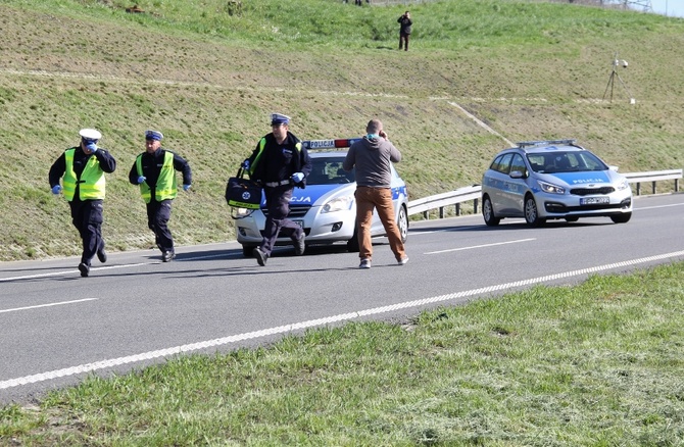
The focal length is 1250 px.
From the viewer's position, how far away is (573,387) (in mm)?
7043

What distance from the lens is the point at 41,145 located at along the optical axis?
26328 mm

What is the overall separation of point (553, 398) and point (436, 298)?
4.91 metres

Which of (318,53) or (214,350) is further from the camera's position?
(318,53)

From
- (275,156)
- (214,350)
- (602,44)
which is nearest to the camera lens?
(214,350)

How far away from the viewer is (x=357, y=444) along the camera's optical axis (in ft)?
18.9

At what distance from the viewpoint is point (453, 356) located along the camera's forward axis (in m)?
8.03

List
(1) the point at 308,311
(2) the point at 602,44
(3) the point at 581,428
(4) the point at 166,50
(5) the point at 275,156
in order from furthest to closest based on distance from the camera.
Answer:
(2) the point at 602,44, (4) the point at 166,50, (5) the point at 275,156, (1) the point at 308,311, (3) the point at 581,428

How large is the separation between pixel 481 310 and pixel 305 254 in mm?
7982

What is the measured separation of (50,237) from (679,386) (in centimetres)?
1577

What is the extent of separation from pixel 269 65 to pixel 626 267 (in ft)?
108

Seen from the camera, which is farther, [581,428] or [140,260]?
[140,260]

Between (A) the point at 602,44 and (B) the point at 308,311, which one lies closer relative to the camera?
(B) the point at 308,311

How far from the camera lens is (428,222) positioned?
89.6 ft

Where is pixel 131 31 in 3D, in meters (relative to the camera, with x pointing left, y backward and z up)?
(7.38, -43.69, 6.73)

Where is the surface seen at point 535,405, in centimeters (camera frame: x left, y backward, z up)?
(-102, -660, -96)

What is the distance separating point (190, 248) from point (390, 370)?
13808 mm

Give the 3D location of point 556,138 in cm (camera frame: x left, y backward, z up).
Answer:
(-821, -4772, 326)

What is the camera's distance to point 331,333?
895cm

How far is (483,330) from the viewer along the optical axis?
911 centimetres

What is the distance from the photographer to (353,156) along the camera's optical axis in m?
15.2

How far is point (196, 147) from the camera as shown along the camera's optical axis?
30.7 metres

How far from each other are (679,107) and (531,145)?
121 feet
